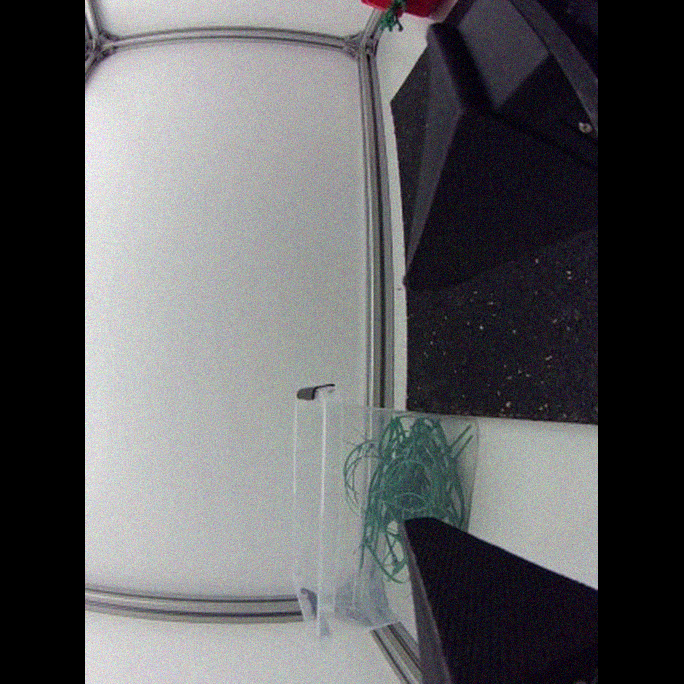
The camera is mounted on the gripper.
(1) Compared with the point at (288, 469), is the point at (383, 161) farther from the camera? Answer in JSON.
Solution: {"result": true}
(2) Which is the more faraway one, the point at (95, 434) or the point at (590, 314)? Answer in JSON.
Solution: {"result": "point at (95, 434)"}
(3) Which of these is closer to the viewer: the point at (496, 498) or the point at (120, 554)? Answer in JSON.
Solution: {"result": "point at (496, 498)"}
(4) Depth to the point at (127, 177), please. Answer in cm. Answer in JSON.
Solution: {"result_cm": 58.0}
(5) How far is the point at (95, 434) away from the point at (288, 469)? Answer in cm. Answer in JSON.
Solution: {"result_cm": 34.8}
